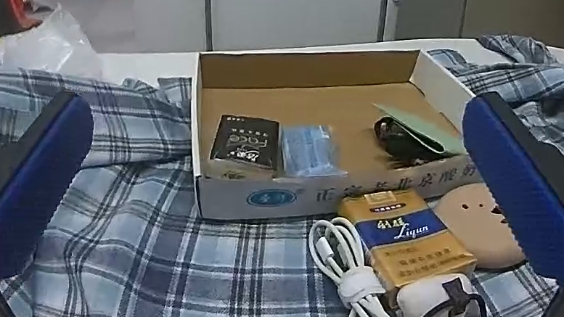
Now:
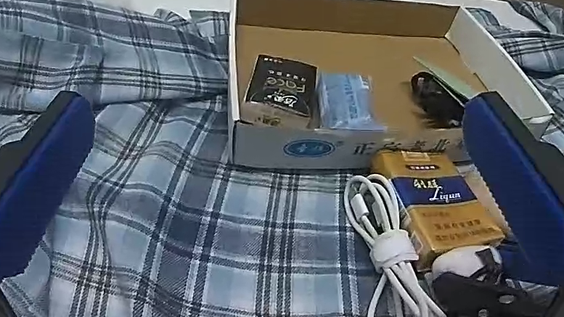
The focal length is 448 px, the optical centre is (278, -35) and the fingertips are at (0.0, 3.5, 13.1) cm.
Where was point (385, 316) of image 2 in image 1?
out of view
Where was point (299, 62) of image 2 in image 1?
[261, 118]
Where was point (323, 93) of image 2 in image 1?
[285, 146]
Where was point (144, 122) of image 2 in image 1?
[116, 184]
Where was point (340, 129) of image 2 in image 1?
[300, 177]
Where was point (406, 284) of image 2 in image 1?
[374, 316]
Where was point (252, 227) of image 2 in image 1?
[222, 274]
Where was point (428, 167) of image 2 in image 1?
[394, 206]
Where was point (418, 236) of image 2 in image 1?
[382, 274]
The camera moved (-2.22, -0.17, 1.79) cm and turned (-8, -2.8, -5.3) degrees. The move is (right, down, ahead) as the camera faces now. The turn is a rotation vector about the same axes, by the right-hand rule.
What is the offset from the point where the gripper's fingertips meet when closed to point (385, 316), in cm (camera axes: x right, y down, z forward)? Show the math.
Match in image 1: out of view, so can't triangulate
Depth ≈ 16.7 cm
Right of the camera ≈ 5.3 cm
Down from the camera ≈ 17.5 cm
From the fingertips = (right, down, depth) - fingertips = (5.3, 17.5, 16.7) - (0.0, 3.5, 13.1) = (5.3, 14.0, 3.6) cm
Between the fingers? no
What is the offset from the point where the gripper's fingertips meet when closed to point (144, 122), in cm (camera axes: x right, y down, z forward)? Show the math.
Match in image 1: (116, 184)
Lens distortion: too large to triangulate
Depth ≈ 28.3 cm
Right of the camera ≈ -9.2 cm
Down from the camera ≈ 10.8 cm
From the fingertips = (right, down, depth) - fingertips = (-9.2, 10.8, 28.3) - (0.0, 3.5, 13.1) = (-9.2, 7.3, 15.2) cm
Between the fingers? no
